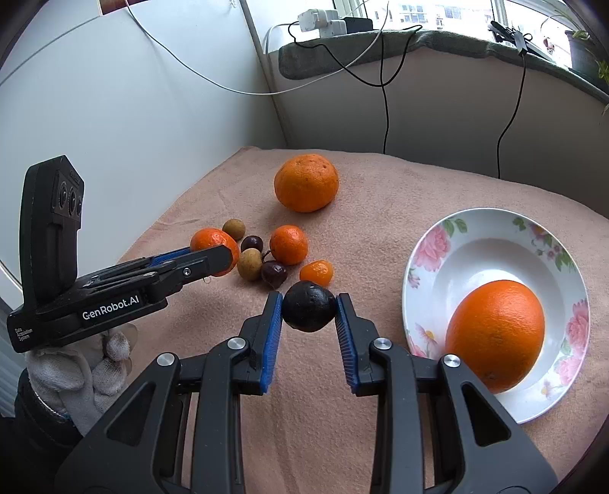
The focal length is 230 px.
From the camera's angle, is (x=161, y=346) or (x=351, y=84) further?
(x=351, y=84)

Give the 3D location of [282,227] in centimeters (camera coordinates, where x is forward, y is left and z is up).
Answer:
(21.3, 2.2, 1.2)

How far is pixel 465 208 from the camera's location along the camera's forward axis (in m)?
0.211

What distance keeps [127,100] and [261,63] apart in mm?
320

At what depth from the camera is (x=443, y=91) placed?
0.936 ft

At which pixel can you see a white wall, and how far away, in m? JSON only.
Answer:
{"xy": [133, 125], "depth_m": 0.246}

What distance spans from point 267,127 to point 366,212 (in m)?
0.382

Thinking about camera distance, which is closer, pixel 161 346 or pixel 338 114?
pixel 161 346

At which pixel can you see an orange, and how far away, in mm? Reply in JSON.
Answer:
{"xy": [494, 334], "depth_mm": 73}

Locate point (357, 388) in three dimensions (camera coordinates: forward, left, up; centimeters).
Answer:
(6.3, -1.7, -4.8)

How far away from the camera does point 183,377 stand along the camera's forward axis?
0.061m

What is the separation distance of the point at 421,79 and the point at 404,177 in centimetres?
20.8

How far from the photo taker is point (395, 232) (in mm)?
213

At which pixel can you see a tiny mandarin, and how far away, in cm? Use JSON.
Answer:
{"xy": [316, 272], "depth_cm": 18.4}

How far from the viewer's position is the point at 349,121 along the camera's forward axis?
1.407ft

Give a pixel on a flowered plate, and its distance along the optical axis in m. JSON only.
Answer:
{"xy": [448, 243], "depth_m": 0.165}

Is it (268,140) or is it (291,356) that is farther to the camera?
(268,140)

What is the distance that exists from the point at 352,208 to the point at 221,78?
1.190 feet

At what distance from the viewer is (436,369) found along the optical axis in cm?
6.5

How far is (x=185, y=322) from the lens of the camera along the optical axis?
0.195 metres

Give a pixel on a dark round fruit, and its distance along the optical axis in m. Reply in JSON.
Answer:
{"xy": [309, 306], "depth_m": 0.107}

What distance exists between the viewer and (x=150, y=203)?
313mm
